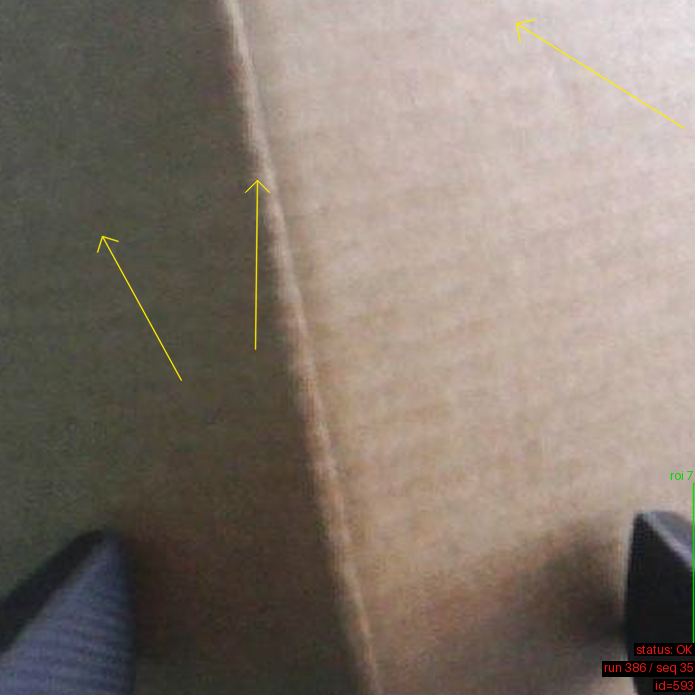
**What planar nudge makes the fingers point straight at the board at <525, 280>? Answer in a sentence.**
Shift 18 mm right and 39 mm up.

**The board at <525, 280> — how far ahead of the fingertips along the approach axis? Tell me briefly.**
Estimated 8 mm.

